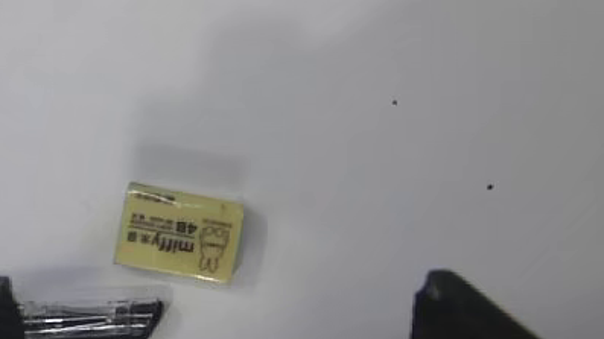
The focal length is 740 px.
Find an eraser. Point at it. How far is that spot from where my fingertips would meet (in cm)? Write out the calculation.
Where the fingertips would meet: at (215, 294), depth ≈ 12.1 cm
Eraser: at (178, 234), depth ≈ 19.9 cm
Ahead = object depth − fingertip depth = 19.9 − 12.1 = 7.8 cm
Right of the fingertips ≈ -1.1 cm
Down from the fingertips ≈ 0.0 cm
Total distance = √(ahead² + right² + down²) = √(7.8² + (-1.1)² + 0.0²) = 7.9 cm
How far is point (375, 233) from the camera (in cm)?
21.2
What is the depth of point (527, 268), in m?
0.212
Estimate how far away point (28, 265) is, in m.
0.209
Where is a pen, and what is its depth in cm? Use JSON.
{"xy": [87, 327], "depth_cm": 20.1}
